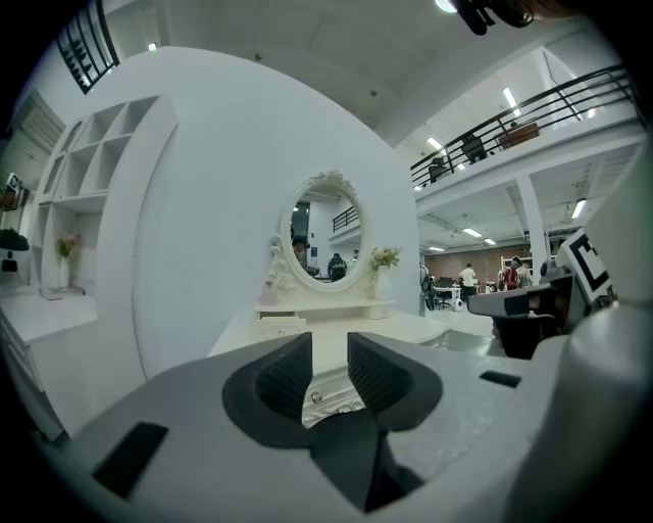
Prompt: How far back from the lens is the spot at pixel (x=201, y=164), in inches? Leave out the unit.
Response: 24.2

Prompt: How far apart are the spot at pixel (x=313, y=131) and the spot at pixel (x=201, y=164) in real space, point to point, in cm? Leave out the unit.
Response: 73.7

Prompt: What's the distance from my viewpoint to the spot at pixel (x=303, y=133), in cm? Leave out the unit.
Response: 84.1

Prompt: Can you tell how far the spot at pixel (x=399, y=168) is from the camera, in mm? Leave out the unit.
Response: 1175

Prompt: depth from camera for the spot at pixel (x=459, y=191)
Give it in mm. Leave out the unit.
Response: 2228

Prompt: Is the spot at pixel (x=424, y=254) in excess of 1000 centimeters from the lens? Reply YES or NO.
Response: NO

